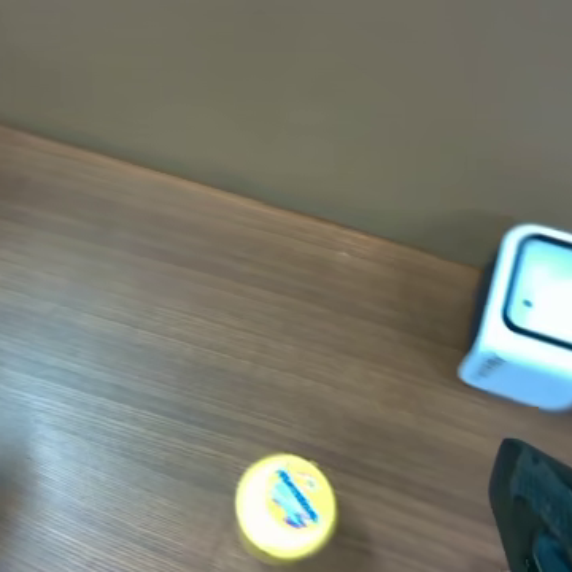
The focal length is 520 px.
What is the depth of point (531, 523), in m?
0.08
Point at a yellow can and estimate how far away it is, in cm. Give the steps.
Position in the image: (285, 501)
Endpoints: (235, 509), (336, 509)
Span in the image = 336 - 235 = 101 px
True span ≈ 5.6 cm
Distance = focal length × true span / span in the image = 520 × 5.6 / 101 = 28.8 cm
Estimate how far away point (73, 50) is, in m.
0.48
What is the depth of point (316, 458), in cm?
39.8
